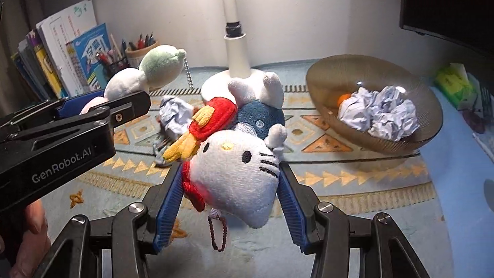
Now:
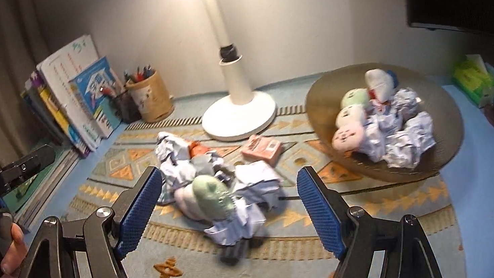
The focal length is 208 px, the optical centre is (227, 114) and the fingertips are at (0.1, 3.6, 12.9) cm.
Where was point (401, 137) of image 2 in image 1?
[385, 116]
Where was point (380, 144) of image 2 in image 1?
[366, 121]
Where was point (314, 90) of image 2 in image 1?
[311, 72]
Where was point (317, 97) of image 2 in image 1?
[314, 78]
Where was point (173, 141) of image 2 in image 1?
[179, 103]
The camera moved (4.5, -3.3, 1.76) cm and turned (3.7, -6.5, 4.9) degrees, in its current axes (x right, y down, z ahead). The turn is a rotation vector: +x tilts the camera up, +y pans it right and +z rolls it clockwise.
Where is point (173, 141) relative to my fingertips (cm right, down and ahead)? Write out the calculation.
Same point in image 1: (179, 103)
Lens distortion: small
With the camera's turn undone = (179, 103) rotated by (-3.7, 6.5, -4.9) degrees = (203, 120)
Parallax in x = 203 − 173 = 30 px
Pixels from centre = 203 − 227 = -24 px
Depth = (focal length × move right − pixels from centre × move ahead) ÷ parallax = (208 × 4.5 − (-24) × 1.76) ÷ 30 = (936 − (-42.24)) ÷ 30 = 978.24 ÷ 30 = 32.6 cm
Right of the camera ≈ -8.7 cm
Down from the camera ≈ 4.4 cm
From the fingertips = (right, down, depth) − fingertips = (-8.7, 4.4, 32.6) − (0.1, 3.6, 12.9) = (-8.8, 0.8, 19.7) cm
Is that point where the fingertips would close? no
